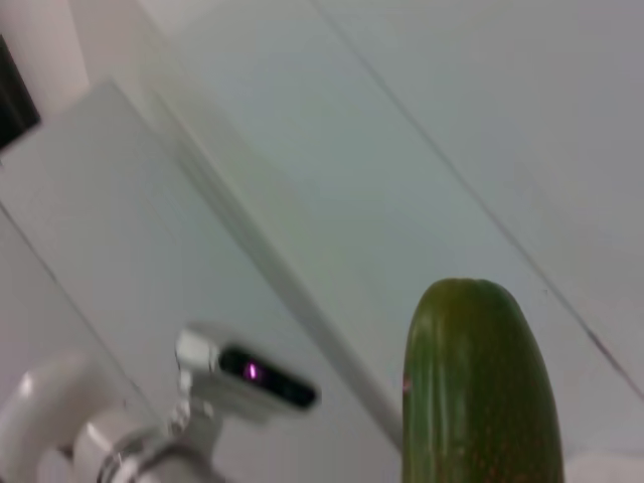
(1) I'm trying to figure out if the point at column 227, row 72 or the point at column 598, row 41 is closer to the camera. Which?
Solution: the point at column 598, row 41
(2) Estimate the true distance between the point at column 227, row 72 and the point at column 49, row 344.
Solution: 72.4 cm
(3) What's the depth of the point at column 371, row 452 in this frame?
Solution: 116.6 cm
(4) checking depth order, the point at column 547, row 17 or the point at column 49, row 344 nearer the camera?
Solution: the point at column 547, row 17
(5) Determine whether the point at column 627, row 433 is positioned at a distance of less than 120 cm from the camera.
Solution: yes
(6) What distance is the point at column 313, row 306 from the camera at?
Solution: 112.2 cm
